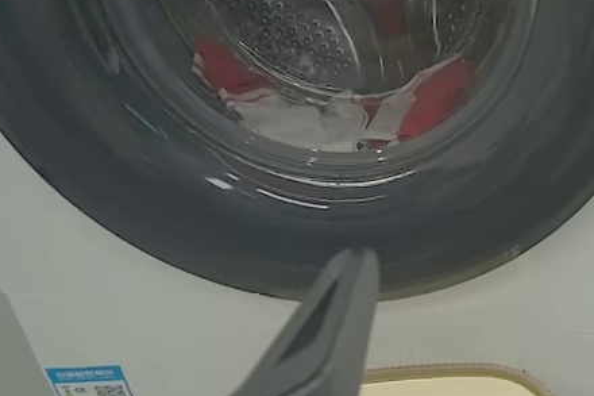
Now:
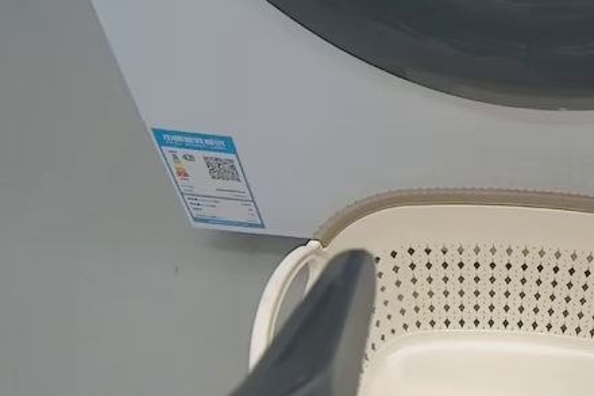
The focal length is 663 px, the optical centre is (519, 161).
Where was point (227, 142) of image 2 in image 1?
[116, 370]
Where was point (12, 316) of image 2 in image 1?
out of view
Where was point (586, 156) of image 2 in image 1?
[426, 333]
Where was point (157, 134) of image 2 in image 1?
[50, 373]
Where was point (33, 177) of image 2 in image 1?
out of view
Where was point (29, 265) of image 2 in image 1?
out of view
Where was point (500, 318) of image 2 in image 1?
out of view
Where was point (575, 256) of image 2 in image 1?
out of view
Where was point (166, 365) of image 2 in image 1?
out of view
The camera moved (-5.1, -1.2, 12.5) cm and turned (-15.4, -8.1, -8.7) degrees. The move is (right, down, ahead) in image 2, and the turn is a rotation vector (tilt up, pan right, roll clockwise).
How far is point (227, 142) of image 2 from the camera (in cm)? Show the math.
Same point in image 1: (116, 370)
Lens distortion: too large to triangulate
Estimated depth ≈ 46.7 cm
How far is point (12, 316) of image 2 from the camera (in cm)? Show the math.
Same point in image 1: out of view, so can't triangulate
Estimated depth ≈ 49.2 cm
